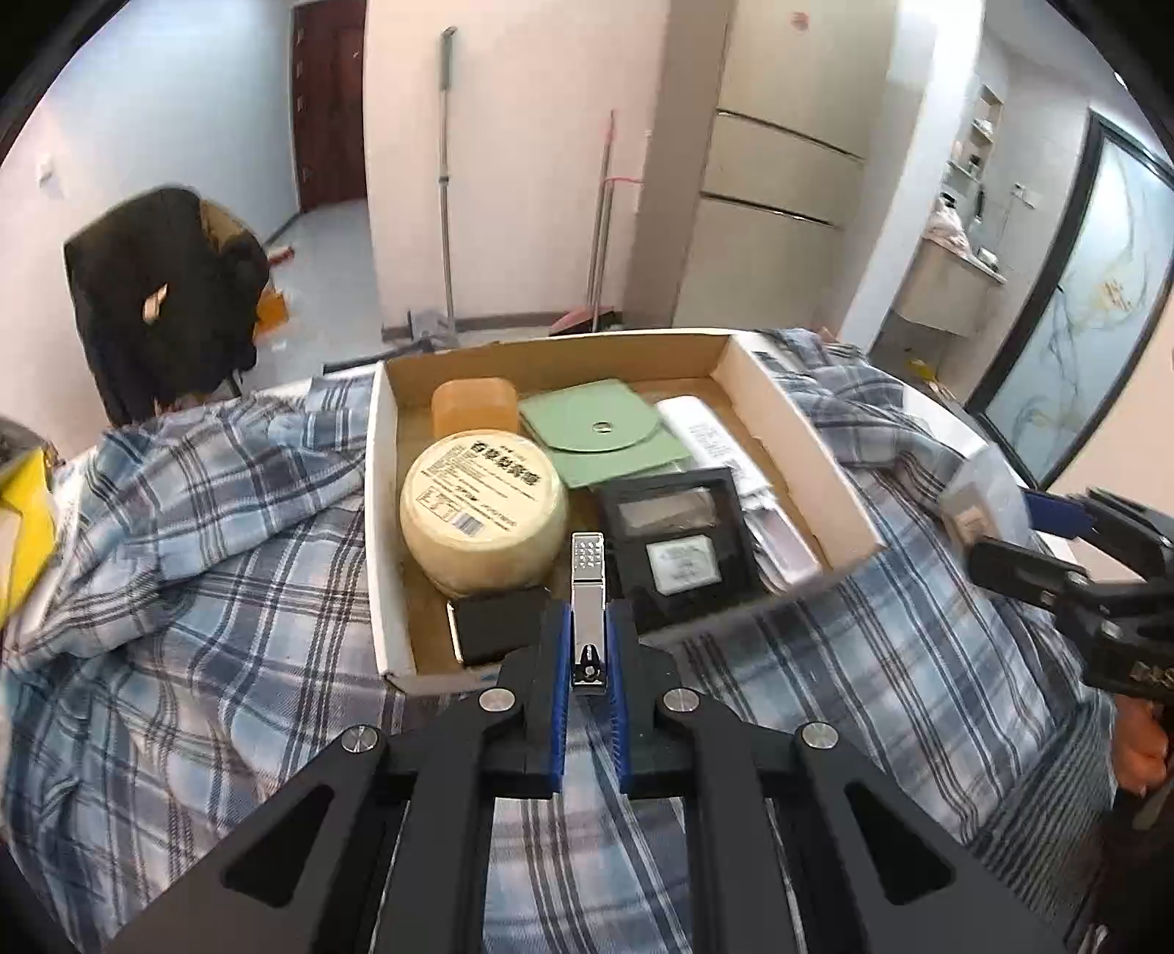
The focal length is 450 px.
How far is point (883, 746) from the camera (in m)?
0.166
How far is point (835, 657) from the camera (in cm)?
19.9
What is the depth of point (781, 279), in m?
1.200
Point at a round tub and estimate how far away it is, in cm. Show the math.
Position in the image: (484, 506)
Edge pixels: (401, 525), (566, 497)
Size in pixels = √((566 - 401)² + (525 - 497)²) = 167 px
Actual size ≈ 6.9 cm
Distance from the camera = focal length · actual size / size in pixels = 450 · 6.9 / 167 = 18.6 cm
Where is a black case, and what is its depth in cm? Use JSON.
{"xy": [679, 547], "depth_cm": 18.0}
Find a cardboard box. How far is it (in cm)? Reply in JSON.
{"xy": [800, 433], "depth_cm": 25.1}
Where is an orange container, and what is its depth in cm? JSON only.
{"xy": [473, 403], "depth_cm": 19.9}
